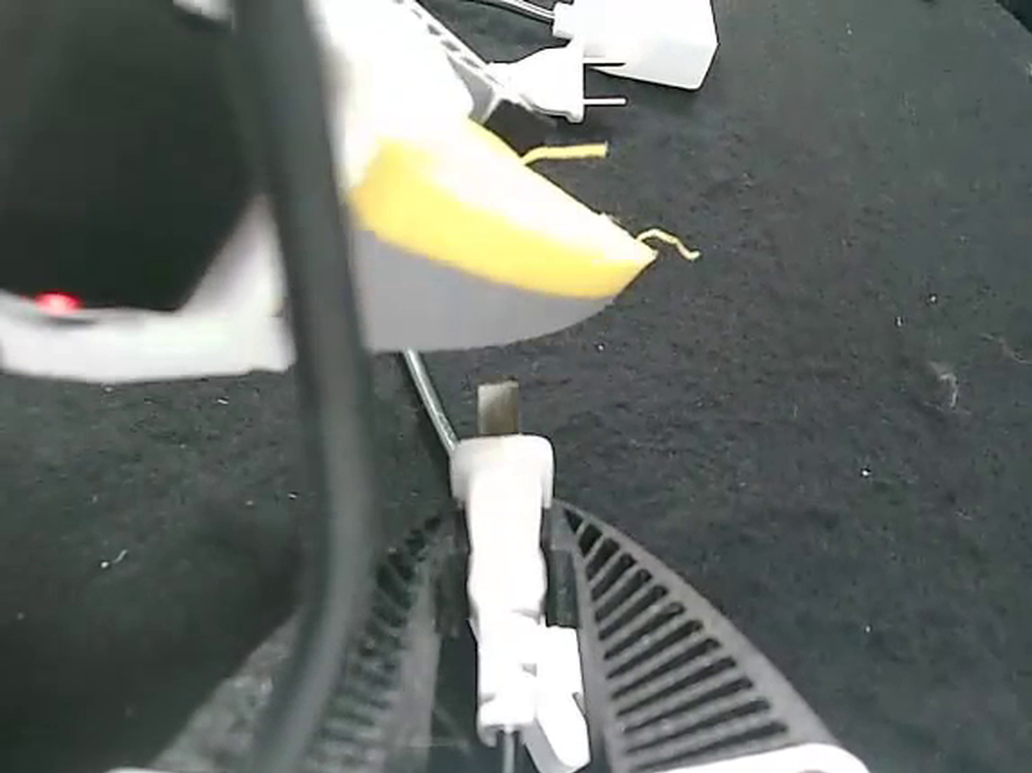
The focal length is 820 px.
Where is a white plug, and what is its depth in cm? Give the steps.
Position in the image: (546, 80)
Edges: (548, 48), (566, 118)
Size in the image = sqrt((566 - 548)^2 + (118 - 48)^2) = 72 px
True size: about 2.2 cm
Depth = focal length * true size / size in the image = 820 * 2.2 / 72 = 25.1 cm
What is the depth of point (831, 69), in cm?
32.7
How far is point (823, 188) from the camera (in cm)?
29.0
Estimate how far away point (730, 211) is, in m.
0.272
